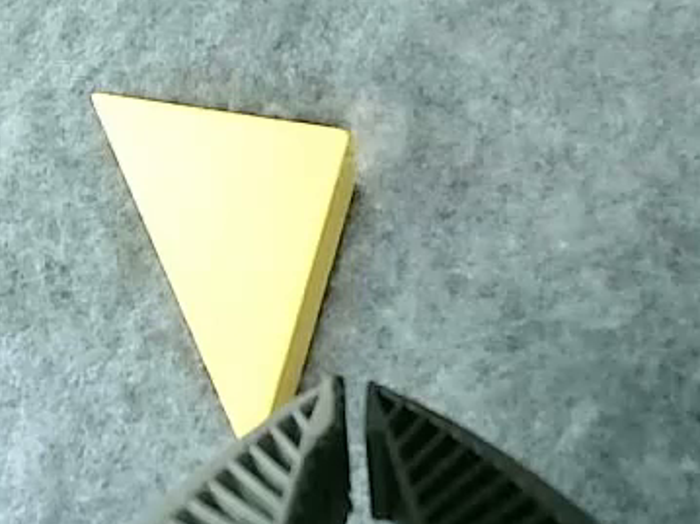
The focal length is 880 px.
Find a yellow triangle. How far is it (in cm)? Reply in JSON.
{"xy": [244, 221], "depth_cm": 17.5}
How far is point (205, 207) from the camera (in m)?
0.180
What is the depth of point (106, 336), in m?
0.193
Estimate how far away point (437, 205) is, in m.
0.169
